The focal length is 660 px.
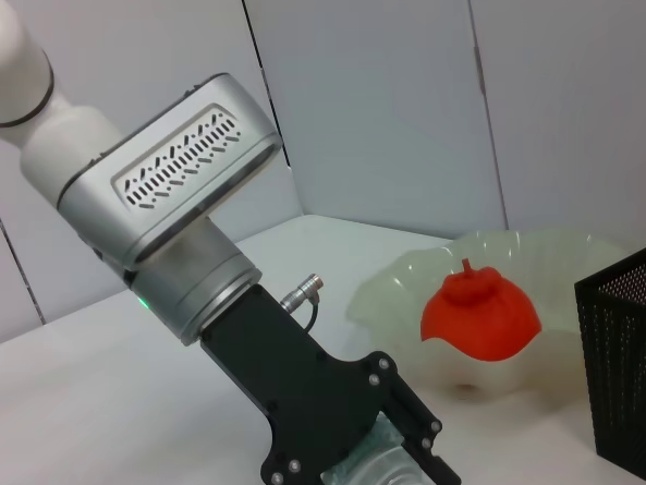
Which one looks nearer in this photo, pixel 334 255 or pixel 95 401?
pixel 95 401

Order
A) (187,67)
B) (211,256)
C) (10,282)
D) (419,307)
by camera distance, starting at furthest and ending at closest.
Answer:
(187,67) > (10,282) > (419,307) > (211,256)

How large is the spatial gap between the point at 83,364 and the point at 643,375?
0.552m

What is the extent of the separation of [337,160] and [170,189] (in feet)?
2.038

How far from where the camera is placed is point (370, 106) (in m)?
0.806

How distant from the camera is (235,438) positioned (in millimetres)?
498

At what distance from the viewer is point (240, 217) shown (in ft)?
3.221

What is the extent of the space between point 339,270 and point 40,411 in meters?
0.342

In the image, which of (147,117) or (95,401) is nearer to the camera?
(95,401)

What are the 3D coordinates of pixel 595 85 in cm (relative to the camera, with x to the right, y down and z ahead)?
(23.0, -13.3, 56.2)

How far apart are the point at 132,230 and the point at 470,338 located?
0.268 meters

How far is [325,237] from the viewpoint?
2.950 ft

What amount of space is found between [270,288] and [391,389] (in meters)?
0.449

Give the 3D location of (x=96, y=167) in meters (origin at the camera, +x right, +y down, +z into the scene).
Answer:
(-0.102, -0.034, 0.298)

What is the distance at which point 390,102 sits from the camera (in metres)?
0.774

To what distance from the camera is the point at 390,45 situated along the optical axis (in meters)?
0.738

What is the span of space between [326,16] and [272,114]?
0.212 meters

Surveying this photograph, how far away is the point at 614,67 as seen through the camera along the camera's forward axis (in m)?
0.542

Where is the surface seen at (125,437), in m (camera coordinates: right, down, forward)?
(-0.160, 0.158, 0.540)

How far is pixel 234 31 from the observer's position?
0.934 meters

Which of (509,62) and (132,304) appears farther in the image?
(132,304)

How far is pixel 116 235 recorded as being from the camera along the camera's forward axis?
297 mm

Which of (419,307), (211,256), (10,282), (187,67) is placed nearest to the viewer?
(211,256)
